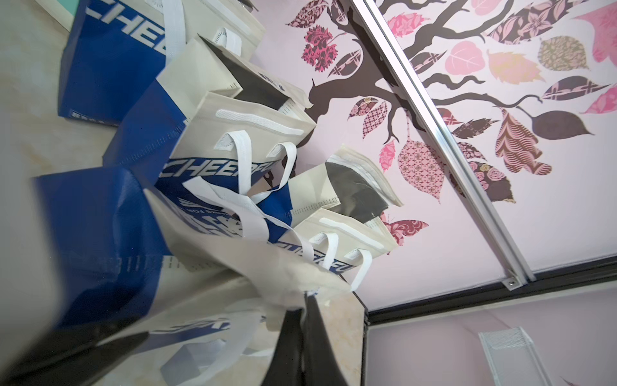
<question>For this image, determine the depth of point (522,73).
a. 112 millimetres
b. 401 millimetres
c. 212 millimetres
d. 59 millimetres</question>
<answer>b.</answer>
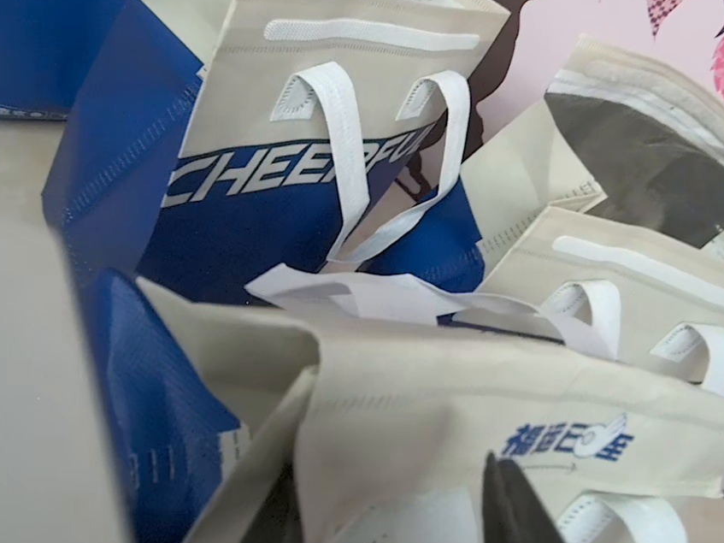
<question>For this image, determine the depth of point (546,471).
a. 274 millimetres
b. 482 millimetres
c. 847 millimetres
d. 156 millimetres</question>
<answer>d.</answer>
